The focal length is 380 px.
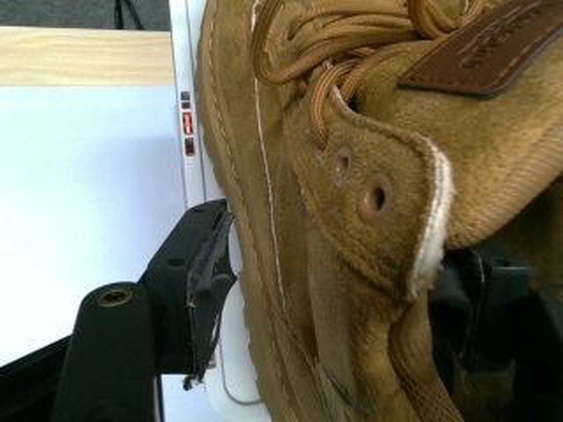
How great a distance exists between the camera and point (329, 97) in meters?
0.11

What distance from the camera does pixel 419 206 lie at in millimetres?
64

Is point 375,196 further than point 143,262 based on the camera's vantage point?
No

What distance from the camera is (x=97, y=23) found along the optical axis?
1067mm

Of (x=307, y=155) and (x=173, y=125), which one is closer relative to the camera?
(x=307, y=155)

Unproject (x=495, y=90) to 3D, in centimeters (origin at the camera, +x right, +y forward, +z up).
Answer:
(3.9, 6.9, 2.2)

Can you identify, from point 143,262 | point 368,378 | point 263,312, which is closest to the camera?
point 368,378

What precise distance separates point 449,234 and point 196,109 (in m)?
0.17

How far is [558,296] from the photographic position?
68 mm

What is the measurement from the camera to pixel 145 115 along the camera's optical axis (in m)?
0.37

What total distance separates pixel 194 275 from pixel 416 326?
0.142 ft

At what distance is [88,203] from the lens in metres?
0.35

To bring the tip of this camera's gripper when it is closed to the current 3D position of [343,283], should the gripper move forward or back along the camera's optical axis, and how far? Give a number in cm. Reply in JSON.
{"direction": "back", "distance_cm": 4.1}

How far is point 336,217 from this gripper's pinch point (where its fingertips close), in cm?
3.3

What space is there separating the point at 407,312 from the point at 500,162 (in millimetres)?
30

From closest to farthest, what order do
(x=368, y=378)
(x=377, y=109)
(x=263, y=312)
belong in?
1. (x=368, y=378)
2. (x=377, y=109)
3. (x=263, y=312)

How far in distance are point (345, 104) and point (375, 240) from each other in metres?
0.04

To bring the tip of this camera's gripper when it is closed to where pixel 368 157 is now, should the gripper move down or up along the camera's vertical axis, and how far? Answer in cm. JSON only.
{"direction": "up", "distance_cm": 1.8}

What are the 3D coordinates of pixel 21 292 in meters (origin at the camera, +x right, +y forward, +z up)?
(-0.221, 0.327, -0.070)

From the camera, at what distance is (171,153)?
37.2 centimetres

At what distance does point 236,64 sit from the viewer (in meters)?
0.16

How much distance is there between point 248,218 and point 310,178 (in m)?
0.07

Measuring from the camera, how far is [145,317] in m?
0.07

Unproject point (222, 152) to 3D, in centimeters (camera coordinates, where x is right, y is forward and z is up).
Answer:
(-2.7, 17.7, 2.7)

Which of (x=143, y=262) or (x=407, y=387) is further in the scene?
(x=143, y=262)

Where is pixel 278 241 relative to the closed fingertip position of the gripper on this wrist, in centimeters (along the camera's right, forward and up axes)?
(-1.3, 2.3, -0.3)

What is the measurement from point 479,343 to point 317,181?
0.05 metres
